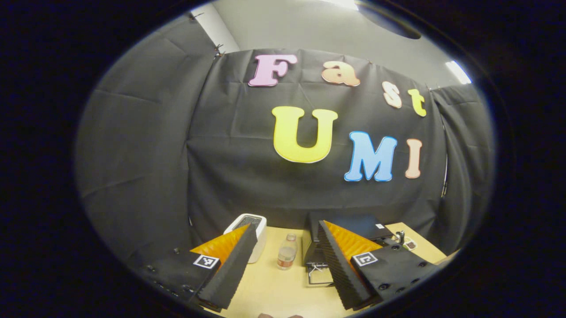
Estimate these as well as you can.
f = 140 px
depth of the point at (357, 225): 483 millimetres
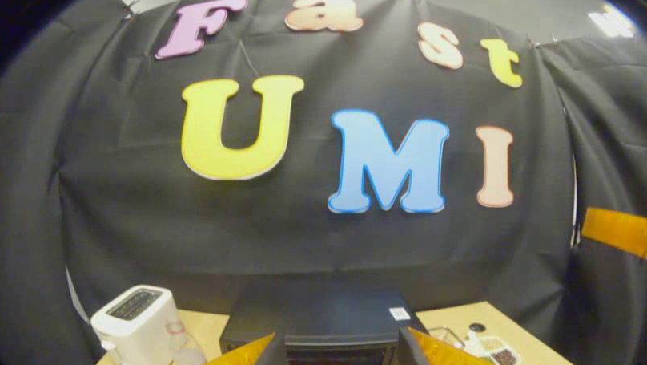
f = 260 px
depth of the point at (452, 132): 735 millimetres
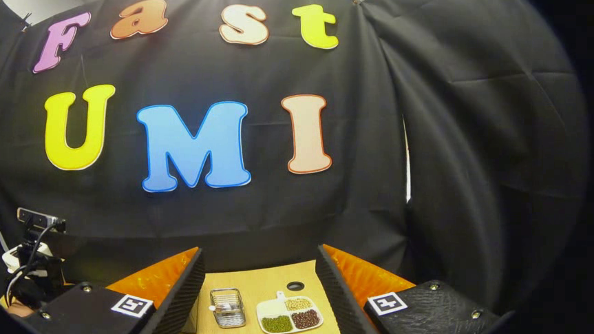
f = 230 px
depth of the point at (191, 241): 624 millimetres
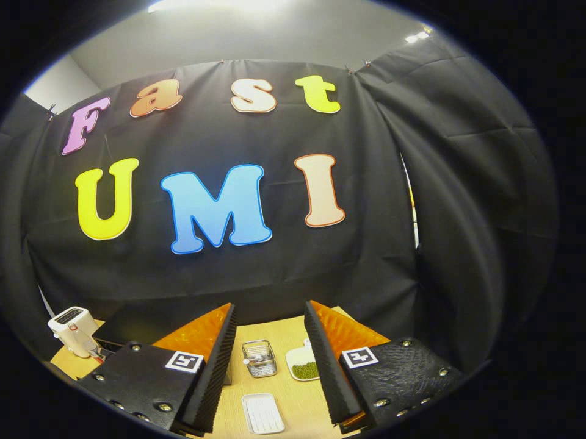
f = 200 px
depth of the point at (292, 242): 703 millimetres
